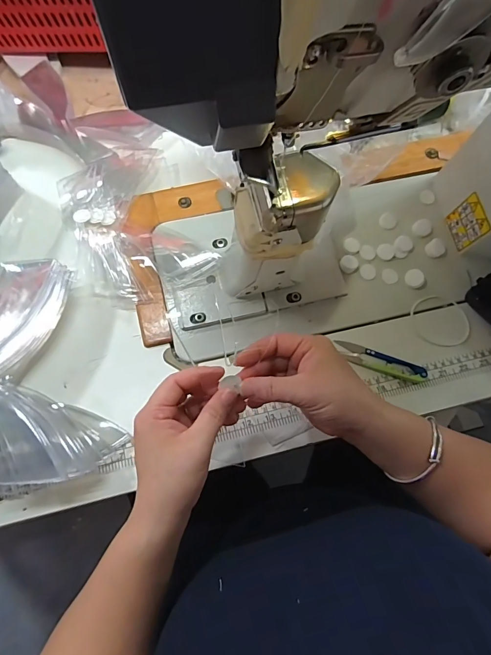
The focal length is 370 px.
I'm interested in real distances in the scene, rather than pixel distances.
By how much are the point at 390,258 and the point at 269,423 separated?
24.9 centimetres

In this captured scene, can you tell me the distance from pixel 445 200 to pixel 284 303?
248 mm

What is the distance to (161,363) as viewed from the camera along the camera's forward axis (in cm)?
41.8

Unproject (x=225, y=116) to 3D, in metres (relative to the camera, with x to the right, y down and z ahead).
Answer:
(-0.008, -0.083, 0.148)

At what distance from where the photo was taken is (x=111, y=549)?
0.29m

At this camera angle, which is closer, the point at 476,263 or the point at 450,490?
the point at 450,490

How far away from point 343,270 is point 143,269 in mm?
238

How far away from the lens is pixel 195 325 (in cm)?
42.2

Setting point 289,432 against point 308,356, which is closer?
point 308,356

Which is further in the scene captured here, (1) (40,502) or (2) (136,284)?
(2) (136,284)

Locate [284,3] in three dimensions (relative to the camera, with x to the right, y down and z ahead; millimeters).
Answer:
(12, -98, 112)

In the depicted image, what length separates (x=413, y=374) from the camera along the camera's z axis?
0.41 metres

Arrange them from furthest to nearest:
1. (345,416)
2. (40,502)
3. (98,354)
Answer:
(98,354) > (40,502) > (345,416)

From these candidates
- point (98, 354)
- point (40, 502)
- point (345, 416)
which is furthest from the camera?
point (98, 354)

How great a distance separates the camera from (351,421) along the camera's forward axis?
0.30 m

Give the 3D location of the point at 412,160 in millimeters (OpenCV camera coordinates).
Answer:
(226, -225, 502)

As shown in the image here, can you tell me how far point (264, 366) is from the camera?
329mm

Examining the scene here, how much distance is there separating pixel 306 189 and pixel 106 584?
13.29 inches

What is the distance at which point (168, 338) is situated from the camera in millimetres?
425

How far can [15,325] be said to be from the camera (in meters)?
0.38

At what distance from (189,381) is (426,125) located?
0.55m

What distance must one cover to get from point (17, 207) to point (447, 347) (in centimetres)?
56.3

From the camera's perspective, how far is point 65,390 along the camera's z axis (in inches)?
15.74
